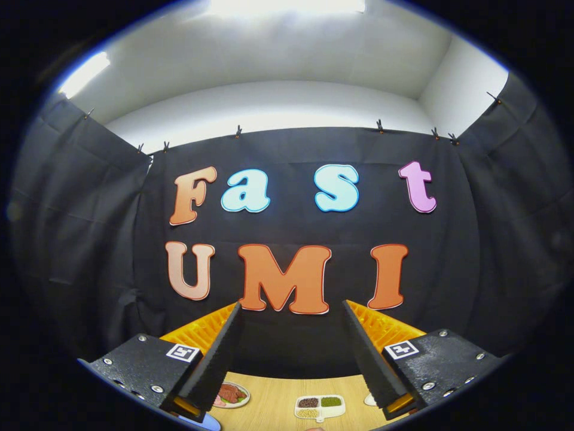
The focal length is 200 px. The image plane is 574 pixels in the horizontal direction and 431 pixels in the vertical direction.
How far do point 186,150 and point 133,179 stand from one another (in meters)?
0.401

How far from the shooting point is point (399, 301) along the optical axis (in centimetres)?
57.8

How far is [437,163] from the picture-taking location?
27.56 inches

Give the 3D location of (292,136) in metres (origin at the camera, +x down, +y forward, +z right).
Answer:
(-0.436, 0.869, 0.022)

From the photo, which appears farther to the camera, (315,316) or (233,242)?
(233,242)

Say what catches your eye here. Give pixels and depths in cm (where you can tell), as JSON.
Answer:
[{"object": "white divided dish", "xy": [319, 406]}, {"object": "wooden desk", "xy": [276, 406]}, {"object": "booth wall", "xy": [293, 281], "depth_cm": 67.1}]

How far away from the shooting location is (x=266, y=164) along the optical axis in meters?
0.842

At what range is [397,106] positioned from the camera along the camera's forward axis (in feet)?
4.996

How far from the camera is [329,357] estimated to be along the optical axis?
55.4cm

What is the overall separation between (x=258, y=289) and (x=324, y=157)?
2.206 ft

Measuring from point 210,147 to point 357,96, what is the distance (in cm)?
160.5

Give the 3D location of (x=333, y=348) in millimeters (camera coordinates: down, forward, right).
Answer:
(576, 567, 176)

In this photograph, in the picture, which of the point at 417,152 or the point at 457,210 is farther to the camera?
the point at 417,152

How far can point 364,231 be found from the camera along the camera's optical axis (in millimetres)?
678

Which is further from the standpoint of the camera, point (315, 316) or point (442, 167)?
point (442, 167)

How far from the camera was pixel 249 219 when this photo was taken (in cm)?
77.9

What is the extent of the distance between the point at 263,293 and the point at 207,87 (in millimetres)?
2368

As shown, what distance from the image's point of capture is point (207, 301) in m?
0.719
